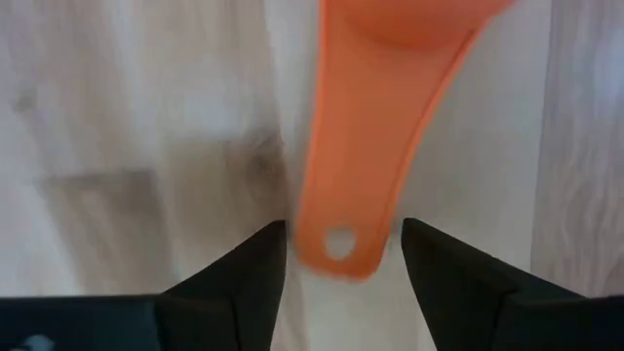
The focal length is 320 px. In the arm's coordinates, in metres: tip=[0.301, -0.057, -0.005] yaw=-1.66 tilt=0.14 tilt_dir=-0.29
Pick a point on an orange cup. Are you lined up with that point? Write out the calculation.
Orange cup: pixel (360, 185)
Where the gripper would land: (343, 230)
Error right in the image ≈ 0.006 m
Error up in the image ≈ 0.016 m
Image right, in the arm's axes = (cos(yaw), sin(yaw)) = (cos(-1.66), sin(-1.66)) = (-0.089, -0.996)
Image up, in the arm's axes = (-sin(yaw), cos(yaw)) = (0.996, -0.089)
Move = error right · image right + error up · image up = 0.006 · (-0.089, -0.996) + 0.016 · (0.996, -0.089) = (0.015, -0.007) m
Goal = tip + move = (0.301, -0.057) + (0.015, -0.007) = (0.316, -0.064) m
Length of the move = √(0.015² + (-0.007)²) = 0.017 m
Lined up (within 0.02 m)? 0.017 < 0.02, so yes
